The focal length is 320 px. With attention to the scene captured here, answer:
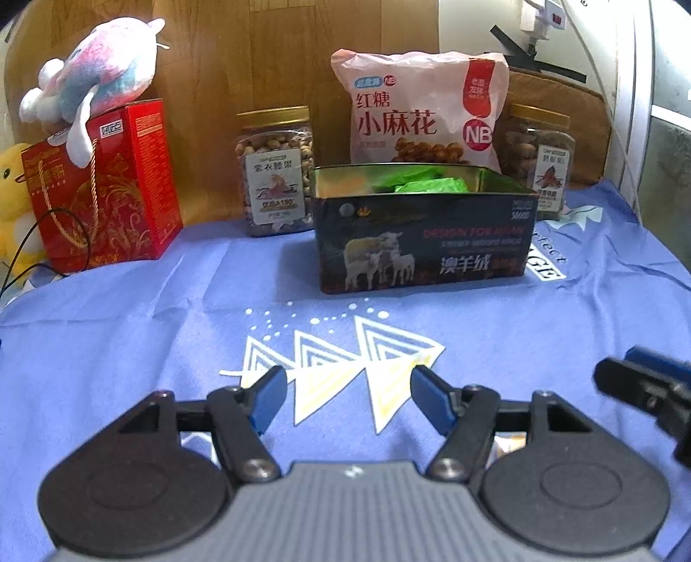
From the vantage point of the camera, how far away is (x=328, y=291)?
0.885ft

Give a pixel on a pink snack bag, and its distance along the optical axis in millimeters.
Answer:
[415,113], 340 millimeters

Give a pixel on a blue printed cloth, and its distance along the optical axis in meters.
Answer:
(129, 346), 0.212 meters

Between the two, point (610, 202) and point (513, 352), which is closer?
point (513, 352)

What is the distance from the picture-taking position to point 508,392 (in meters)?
0.178

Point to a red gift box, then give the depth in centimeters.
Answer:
(107, 186), 27.9 centimeters

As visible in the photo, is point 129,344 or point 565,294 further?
point 565,294

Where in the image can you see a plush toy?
[94, 65]

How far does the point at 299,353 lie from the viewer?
214mm

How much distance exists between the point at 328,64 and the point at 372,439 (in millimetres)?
435

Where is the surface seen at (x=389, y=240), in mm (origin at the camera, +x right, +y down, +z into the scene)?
(29, -45, 251)

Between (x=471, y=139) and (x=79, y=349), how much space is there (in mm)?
486

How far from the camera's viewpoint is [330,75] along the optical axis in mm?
361

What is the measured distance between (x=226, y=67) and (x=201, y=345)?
1.214 feet

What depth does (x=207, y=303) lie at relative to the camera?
257mm

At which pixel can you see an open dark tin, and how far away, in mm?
(426, 242), 256 mm

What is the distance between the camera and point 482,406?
8.5 centimetres

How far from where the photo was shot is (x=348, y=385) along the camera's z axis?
19.2 centimetres

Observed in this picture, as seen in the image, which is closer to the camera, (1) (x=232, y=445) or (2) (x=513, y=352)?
(1) (x=232, y=445)

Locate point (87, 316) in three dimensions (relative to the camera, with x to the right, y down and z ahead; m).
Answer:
(-0.268, 0.020, 0.241)

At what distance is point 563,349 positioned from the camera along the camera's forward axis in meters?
0.201

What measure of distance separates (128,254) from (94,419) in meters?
0.251
